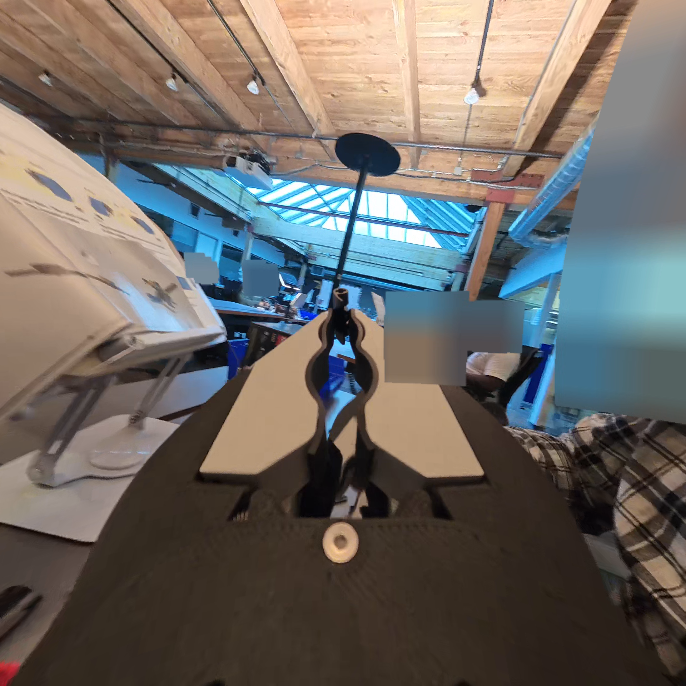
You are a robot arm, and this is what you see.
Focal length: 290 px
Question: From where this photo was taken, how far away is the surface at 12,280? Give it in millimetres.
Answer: approx. 175 millimetres

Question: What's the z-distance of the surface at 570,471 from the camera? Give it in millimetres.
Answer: approx. 397 millimetres

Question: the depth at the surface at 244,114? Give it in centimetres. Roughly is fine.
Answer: approx. 412 centimetres

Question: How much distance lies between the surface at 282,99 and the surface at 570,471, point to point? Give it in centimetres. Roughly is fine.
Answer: approx. 495 centimetres

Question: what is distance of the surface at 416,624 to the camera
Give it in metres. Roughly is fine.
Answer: approx. 0.04 metres

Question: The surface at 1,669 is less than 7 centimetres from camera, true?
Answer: no

